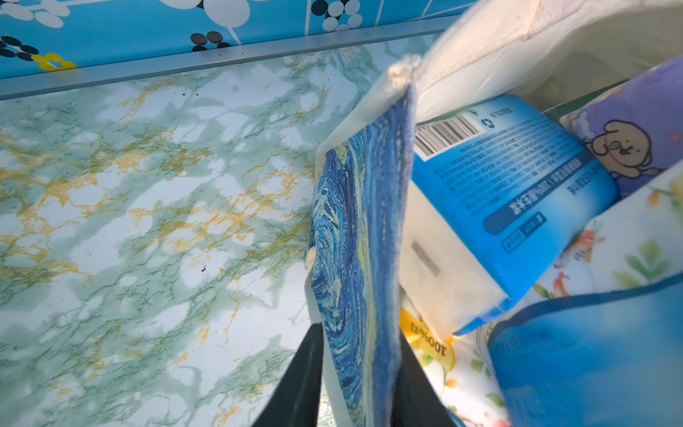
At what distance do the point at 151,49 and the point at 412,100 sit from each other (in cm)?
42.6

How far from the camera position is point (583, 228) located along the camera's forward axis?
13.0cm

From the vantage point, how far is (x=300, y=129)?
0.347m

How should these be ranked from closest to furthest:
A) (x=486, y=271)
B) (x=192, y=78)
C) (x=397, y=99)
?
1. (x=397, y=99)
2. (x=486, y=271)
3. (x=192, y=78)

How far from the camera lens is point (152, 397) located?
1.003 feet

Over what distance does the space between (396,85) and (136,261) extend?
0.366 metres

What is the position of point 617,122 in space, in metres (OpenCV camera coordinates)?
(0.163, -0.050, 0.139)

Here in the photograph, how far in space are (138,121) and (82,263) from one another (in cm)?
17.0

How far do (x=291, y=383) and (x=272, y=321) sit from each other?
280 millimetres

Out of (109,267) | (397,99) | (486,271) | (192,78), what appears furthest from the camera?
(192,78)

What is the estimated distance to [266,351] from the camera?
12.77 inches

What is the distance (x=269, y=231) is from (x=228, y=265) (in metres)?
0.063

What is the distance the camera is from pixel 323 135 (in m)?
0.349

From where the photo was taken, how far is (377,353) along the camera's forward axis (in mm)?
77

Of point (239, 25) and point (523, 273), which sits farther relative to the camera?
point (239, 25)

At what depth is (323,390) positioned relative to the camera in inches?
11.59

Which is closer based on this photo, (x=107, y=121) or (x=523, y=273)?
(x=523, y=273)

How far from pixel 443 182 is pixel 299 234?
0.806ft

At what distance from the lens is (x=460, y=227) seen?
114 millimetres

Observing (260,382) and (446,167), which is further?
(260,382)

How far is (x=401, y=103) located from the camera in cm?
7.5

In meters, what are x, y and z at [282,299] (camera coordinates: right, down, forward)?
(-0.074, 0.101, 0.331)

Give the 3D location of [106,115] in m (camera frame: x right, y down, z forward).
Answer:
(-0.297, -0.117, 0.317)
